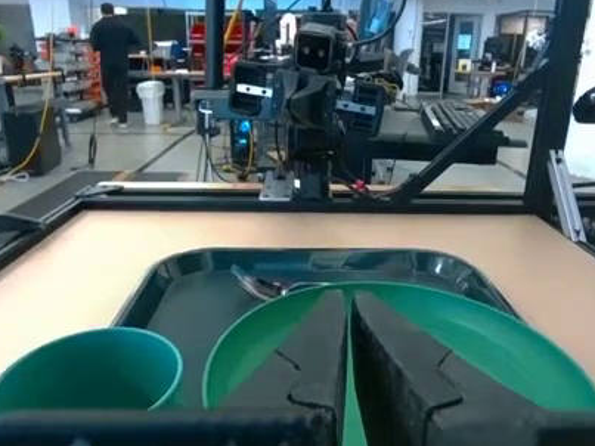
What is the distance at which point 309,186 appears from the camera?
29.83 inches

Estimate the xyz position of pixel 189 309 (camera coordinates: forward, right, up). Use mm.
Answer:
(468, -105, -85)

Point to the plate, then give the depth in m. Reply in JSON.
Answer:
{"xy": [495, 349], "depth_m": 0.380}

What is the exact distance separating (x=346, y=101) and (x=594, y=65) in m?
3.767

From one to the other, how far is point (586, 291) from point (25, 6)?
5.198 meters

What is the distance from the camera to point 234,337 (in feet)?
1.188

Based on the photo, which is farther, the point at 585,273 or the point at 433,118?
the point at 433,118

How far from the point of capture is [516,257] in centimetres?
58.8

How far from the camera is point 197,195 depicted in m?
0.789

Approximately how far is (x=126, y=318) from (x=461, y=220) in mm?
496

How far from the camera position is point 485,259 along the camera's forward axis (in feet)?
1.910

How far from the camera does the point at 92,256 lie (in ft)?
1.919

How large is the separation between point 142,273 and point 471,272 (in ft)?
1.190

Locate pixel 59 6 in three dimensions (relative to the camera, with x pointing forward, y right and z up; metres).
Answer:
(4.459, -2.209, 2.009)

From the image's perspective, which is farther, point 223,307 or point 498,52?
point 498,52

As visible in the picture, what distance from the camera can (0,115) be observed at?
3.657 m

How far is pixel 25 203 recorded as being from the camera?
127.48 inches

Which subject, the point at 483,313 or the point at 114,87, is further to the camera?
the point at 114,87
